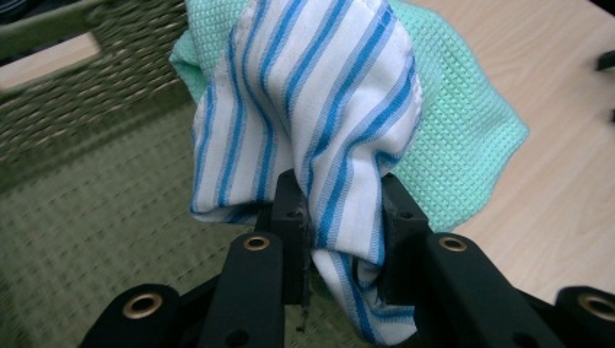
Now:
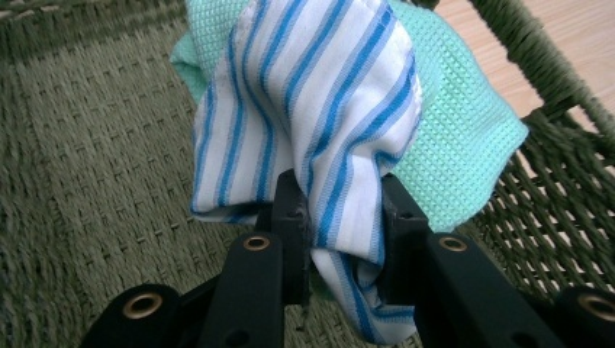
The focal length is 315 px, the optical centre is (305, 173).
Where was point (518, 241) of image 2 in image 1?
hidden
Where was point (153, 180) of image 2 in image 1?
[97, 283]
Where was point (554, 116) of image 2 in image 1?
hidden
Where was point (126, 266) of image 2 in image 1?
out of view
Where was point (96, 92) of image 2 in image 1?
[44, 219]
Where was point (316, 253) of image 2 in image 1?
moved
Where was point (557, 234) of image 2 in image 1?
hidden
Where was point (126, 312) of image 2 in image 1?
on the gripper
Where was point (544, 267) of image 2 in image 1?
hidden
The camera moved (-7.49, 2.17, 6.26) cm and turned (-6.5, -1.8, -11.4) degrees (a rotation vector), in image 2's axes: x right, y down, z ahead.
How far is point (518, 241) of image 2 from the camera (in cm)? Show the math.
Match in image 1: hidden, so can't triangulate
Depth by eye ≈ 20.3 cm
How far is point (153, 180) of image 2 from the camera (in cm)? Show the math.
Match in image 1: (97, 283)
Lens distortion: small
Without the rotation = (97, 283) rotated by (6.5, 1.8, 11.4) degrees = (102, 203)
Parallax in x = 102 − 153 = -51 px
Pixels from centre = 102 − 305 = -203 px
Depth = (focal length × move right − pixels from centre × move ahead) ÷ parallax = (315 × (-7.49) − (-203) × 6.26) ÷ (-51) = (-2359.35 − (-1270.78)) ÷ (-51) = -1088.57 ÷ (-51) = 21.3 cm
